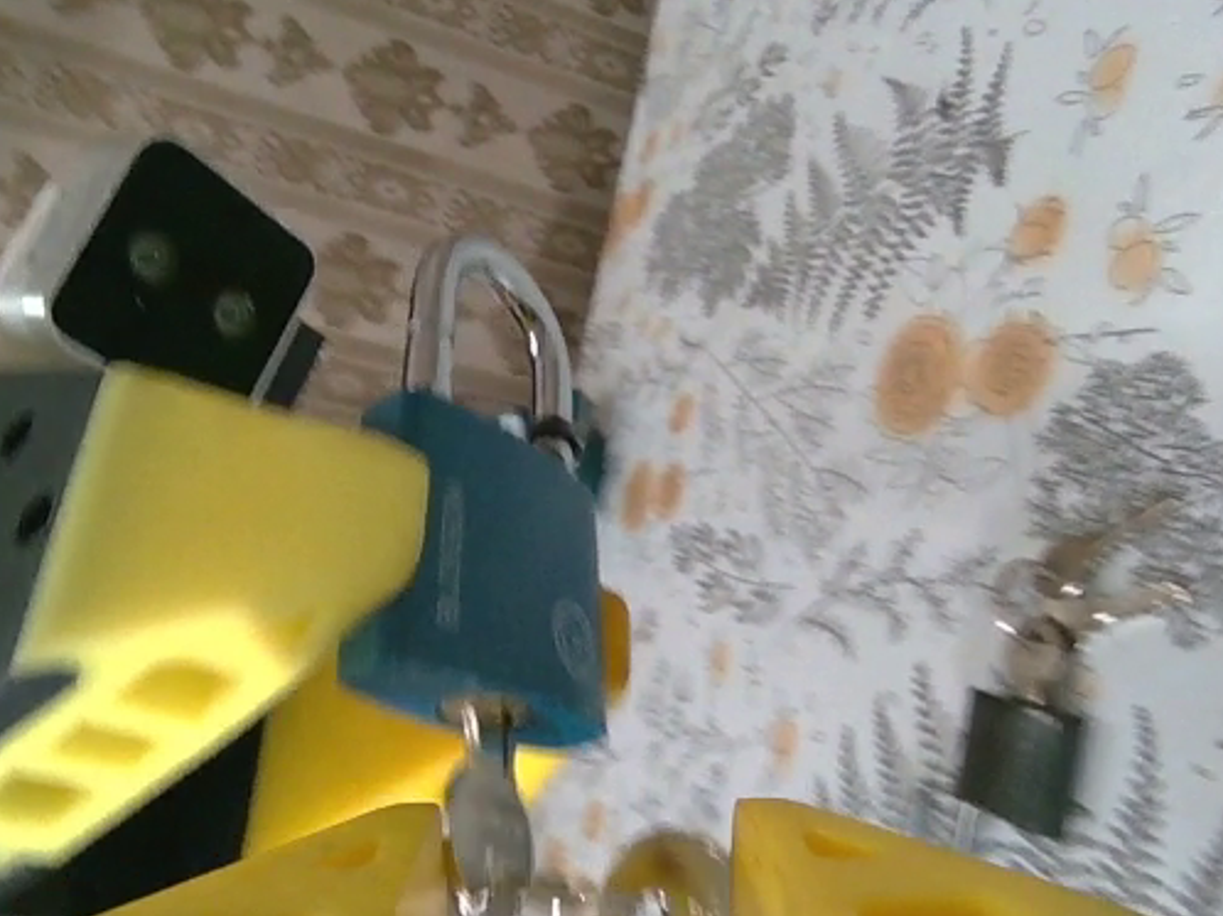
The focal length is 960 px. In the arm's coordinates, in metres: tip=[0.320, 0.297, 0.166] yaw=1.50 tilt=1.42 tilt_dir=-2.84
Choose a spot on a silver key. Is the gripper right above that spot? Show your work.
Silver key: pixel (489, 823)
Spot straight below the gripper: (591, 848)
Error right in the picture ≈ -0.006 m
Error up in the picture ≈ 0.004 m
Picture right, in the arm's axes = (cos(yaw), sin(yaw)) = (cos(1.50), sin(1.50)) = (0.071, 0.997)
Picture up, in the arm's axes = (-sin(yaw), cos(yaw)) = (-0.997, 0.071)
Move = error right * picture right + error up * picture up = -0.006 * (0.071, 0.997) + 0.004 * (-0.997, 0.071) = (-0.004, -0.006) m
New position = tip + move = (0.320, 0.297) + (-0.004, -0.006) = (0.316, 0.291) m
Length of the move = sqrt((-0.004)^2 + (-0.006)^2) = 0.007 m
Lined up (within 0.02 m)? 0.007 < 0.02, so yes
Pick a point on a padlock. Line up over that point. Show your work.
Padlock: pixel (485, 573)
Spot straight below the gripper: (591, 848)
Error right in the picture ≈ 0.003 m
Error up in the picture ≈ 0.027 m
Picture right, in the arm's axes = (cos(yaw), sin(yaw)) = (cos(1.50), sin(1.50)) = (0.071, 0.997)
Picture up, in the arm's axes = (-sin(yaw), cos(yaw)) = (-0.997, 0.071)
Move = error right * picture right + error up * picture up = 0.003 * (0.071, 0.997) + 0.027 * (-0.997, 0.071) = (-0.027, 0.005) m
New position = tip + move = (0.320, 0.297) + (-0.027, 0.005) = (0.293, 0.302) m
Length of the move = sqrt((-0.027)^2 + 0.005^2) = 0.027 m
Lined up to begin with (within 0.02 m)? 0.027 >= 0.02, so no
